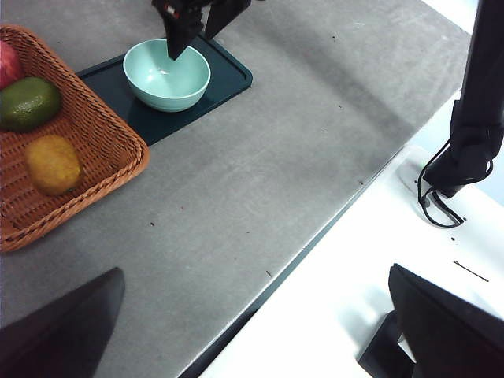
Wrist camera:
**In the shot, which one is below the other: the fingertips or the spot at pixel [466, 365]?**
In the shot, the spot at pixel [466, 365] is below the fingertips.

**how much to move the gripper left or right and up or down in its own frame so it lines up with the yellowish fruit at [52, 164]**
It's 8.9 inches left and 1.6 inches down.

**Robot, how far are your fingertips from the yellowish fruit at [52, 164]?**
Looks like 14.1 inches.

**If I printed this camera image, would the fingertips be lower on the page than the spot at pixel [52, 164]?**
Yes.

